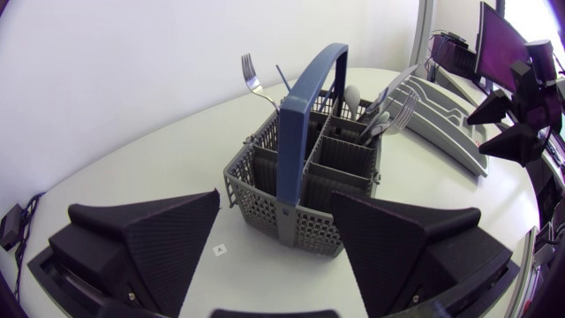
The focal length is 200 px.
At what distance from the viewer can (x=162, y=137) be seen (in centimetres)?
44.4

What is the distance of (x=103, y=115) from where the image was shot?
0.366m

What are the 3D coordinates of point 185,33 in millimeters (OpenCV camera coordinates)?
(-213, -267, 395)

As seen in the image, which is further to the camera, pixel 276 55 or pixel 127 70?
pixel 276 55

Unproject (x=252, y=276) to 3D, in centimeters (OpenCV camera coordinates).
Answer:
(-2.8, 17.2, 21.7)

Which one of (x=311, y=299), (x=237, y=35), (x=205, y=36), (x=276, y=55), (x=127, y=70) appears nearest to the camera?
(x=311, y=299)

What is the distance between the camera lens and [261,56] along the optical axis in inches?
21.88

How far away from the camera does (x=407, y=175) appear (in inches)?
12.71

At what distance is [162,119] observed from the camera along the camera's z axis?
1.583ft

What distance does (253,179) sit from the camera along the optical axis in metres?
0.258

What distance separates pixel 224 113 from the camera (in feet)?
1.653

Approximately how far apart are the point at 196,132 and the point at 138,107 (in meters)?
0.179

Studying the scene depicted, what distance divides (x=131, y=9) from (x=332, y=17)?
63.8 cm

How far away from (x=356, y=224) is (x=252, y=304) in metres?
0.206

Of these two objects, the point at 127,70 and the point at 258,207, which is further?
the point at 127,70

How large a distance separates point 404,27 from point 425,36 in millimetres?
407

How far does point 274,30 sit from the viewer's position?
525mm

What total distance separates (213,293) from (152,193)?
0.720 feet

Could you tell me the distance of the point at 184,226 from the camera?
68mm

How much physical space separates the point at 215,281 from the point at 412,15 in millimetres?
1553

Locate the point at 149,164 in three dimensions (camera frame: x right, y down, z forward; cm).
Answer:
(-27.1, 4.5, 37.5)

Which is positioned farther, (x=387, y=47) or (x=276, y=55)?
(x=387, y=47)

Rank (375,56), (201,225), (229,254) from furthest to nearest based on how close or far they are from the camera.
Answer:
(375,56)
(229,254)
(201,225)
